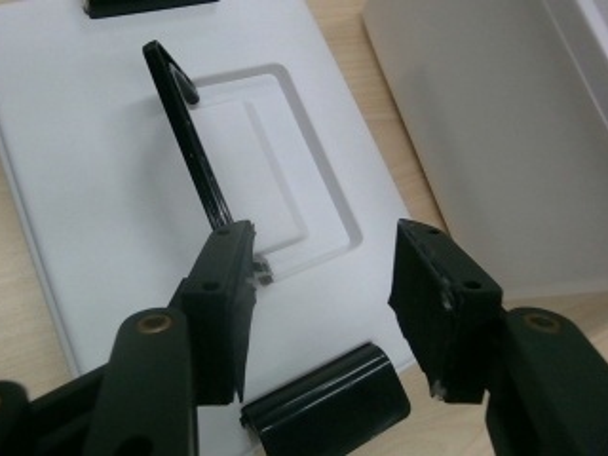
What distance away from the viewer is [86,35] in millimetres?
198

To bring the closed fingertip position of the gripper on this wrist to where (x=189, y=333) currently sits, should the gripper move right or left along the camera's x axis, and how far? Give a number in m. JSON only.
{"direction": "left", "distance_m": 0.024}

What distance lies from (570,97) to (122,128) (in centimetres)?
19.3

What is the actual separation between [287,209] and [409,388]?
0.119m

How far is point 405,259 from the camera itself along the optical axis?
3.77 inches

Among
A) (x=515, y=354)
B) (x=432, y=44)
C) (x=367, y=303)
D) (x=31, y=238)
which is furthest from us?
(x=432, y=44)

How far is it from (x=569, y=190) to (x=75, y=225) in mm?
214

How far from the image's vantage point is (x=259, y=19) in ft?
0.754

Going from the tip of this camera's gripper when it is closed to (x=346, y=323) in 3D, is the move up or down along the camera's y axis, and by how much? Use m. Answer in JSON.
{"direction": "down", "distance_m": 0.038}

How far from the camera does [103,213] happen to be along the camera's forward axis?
7.08 inches

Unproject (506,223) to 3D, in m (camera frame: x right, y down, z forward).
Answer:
(0.104, -0.002, 0.217)

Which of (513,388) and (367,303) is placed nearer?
(513,388)

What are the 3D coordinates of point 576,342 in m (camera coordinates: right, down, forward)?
(0.042, 0.018, 0.066)

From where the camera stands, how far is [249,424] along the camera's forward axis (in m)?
0.167

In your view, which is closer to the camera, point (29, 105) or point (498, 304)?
point (498, 304)

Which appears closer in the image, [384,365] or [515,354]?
[515,354]

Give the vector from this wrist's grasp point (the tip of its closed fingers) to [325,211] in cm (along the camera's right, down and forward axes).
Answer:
(0.7, -1.6, 10.3)

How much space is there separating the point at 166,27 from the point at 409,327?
0.198 metres

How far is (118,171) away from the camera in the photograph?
18.6cm

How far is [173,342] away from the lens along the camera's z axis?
2.57 inches

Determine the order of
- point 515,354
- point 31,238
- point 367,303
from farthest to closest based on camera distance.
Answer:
point 367,303 > point 31,238 > point 515,354

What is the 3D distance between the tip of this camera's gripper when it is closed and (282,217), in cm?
9.5

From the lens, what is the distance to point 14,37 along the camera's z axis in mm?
186

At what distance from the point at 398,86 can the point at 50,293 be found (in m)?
0.225

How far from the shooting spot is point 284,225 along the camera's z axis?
0.206 metres

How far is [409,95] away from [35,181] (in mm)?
209

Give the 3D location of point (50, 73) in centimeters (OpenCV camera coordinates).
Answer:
(-11.9, -7.3, 18.7)
